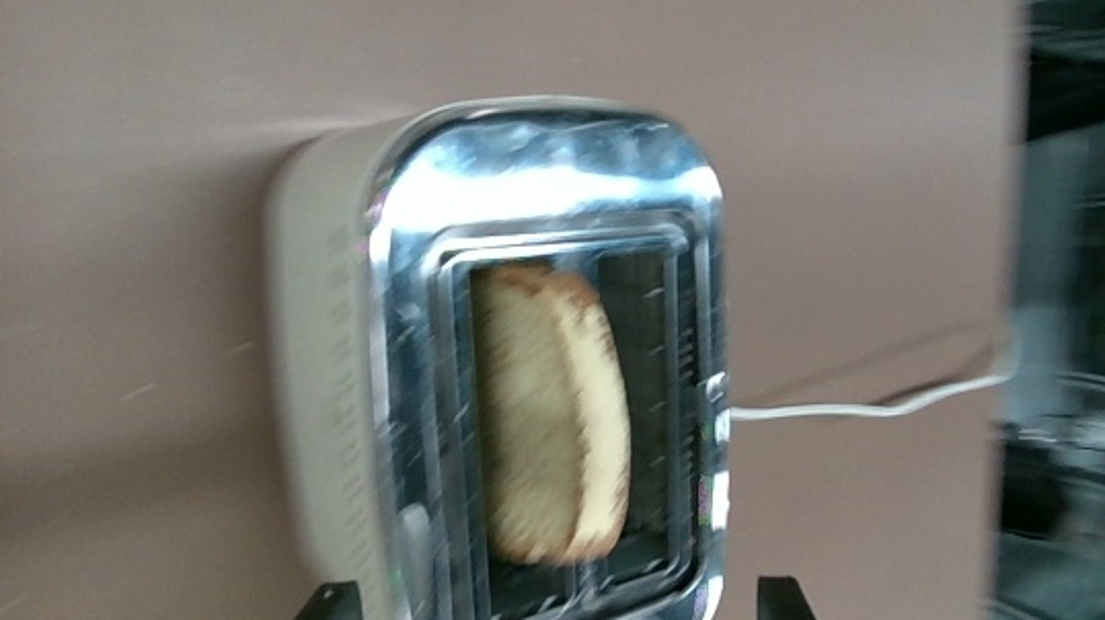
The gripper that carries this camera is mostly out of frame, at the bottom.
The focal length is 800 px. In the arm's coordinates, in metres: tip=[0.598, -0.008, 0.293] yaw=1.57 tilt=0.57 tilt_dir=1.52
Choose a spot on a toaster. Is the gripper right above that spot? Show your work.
Toaster: pixel (331, 372)
Where the gripper would land: (383, 452)
Offset right in the image ≈ -0.003 m
Offset up in the image ≈ 0.018 m
Image right, in the arm's axes = (cos(yaw), sin(yaw)) = (cos(1.57), sin(1.57)) = (0.001, 1.000)
Image up, in the arm's axes = (-sin(yaw), cos(yaw)) = (-1.000, 0.001)
Move = offset right × image right + offset up × image up = -0.003 × (0.001, 1.000) + 0.018 × (-1.000, 0.001) = (-0.018, -0.003) m
Goal = tip + move = (0.598, -0.008) + (-0.018, -0.003) = (0.580, -0.011) m
Distance to move = √((-0.018)² + (-0.003)²) = 0.018 m
Lined up (within 0.02 m)? 0.018 < 0.02, so yes
